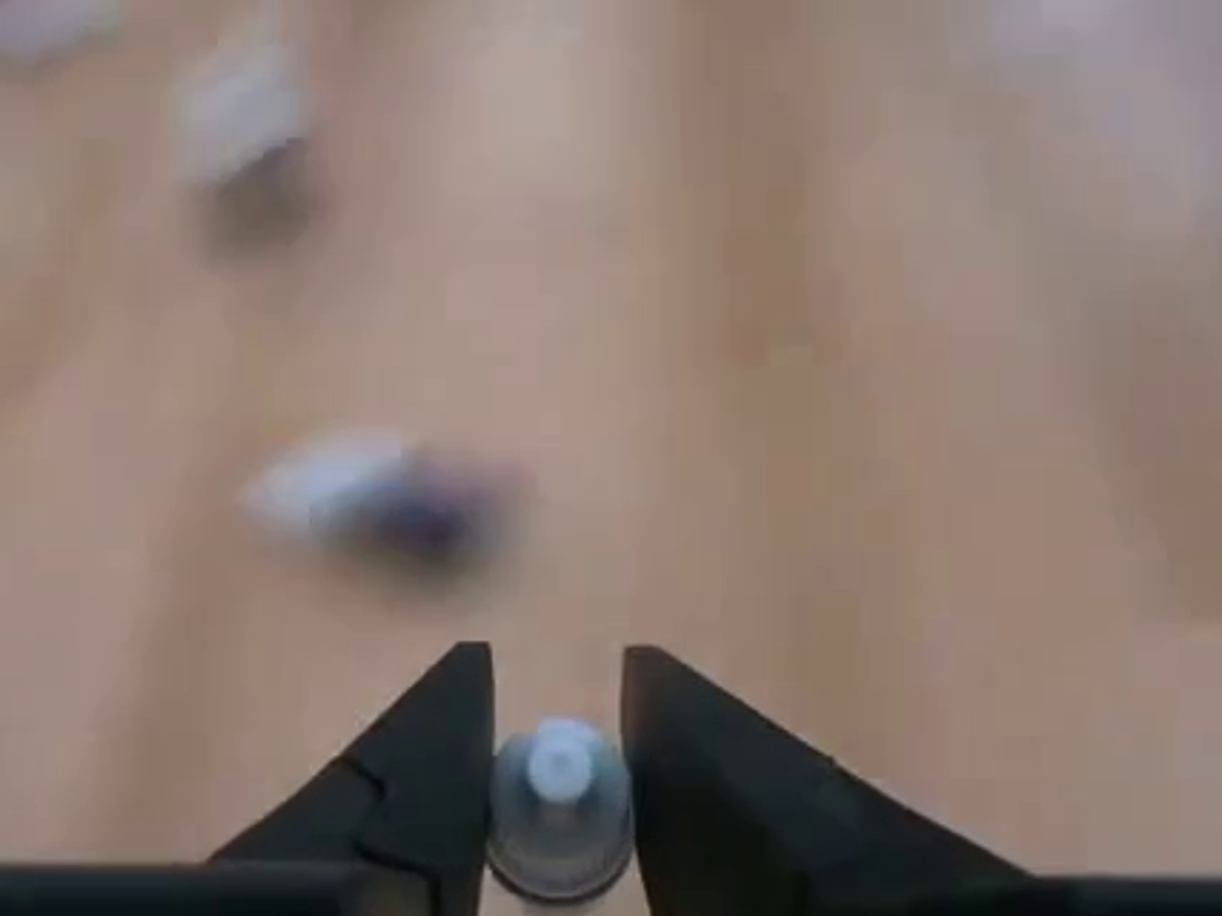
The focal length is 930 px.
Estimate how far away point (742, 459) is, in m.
0.199
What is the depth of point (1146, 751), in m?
0.160
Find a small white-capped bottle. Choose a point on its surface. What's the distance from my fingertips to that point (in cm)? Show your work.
Where the fingertips would meet: pixel (576, 678), depth ≈ 10.9 cm
Small white-capped bottle: pixel (559, 817), depth ≈ 8.9 cm
Forward = object depth - fingertip depth = 8.9 - 10.9 = -2.0 cm
Right of the fingertips ≈ -0.4 cm
Down from the fingertips ≈ 1.0 cm
Total distance = √(forward² + right² + down²) = √((-2.0)² + (-0.4)² + 1.0²) = 2.3 cm
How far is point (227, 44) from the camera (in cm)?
30.3
